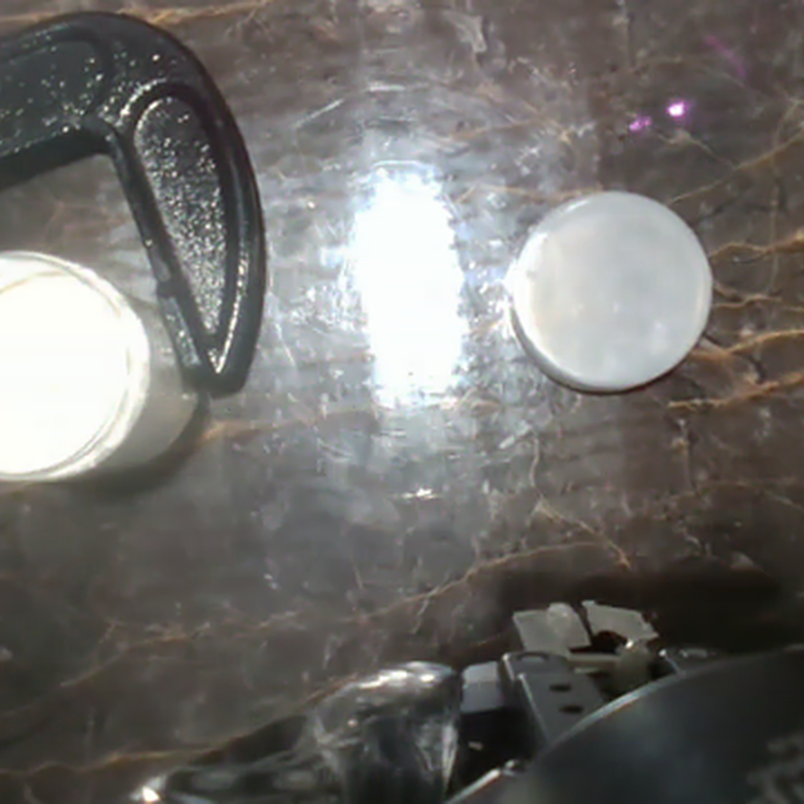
Q1. Compared to 3.4 centimeters, is the round whitish-grey plastic lid wider?
A1. yes

